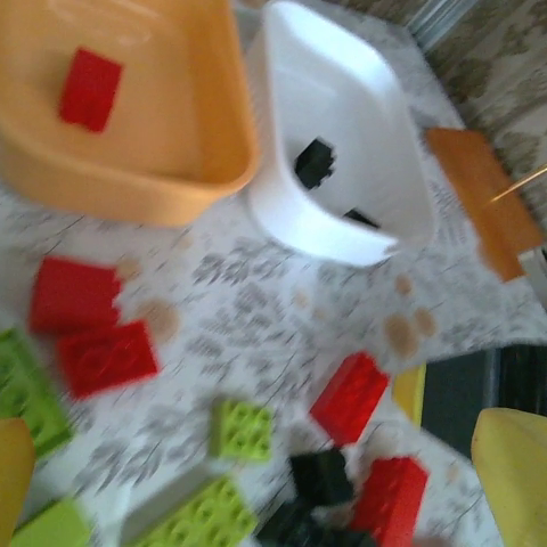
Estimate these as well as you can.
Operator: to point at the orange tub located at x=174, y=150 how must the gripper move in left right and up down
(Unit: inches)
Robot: Left: 2.2 inches, up: 0.3 inches
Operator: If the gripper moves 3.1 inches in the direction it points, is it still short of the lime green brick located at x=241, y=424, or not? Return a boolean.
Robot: True
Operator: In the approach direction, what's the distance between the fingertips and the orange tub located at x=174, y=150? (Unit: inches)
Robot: 10.9 inches
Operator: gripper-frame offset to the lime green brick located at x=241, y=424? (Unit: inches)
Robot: Left: 0.1 inches, down: 4.6 inches, forward: 4.8 inches
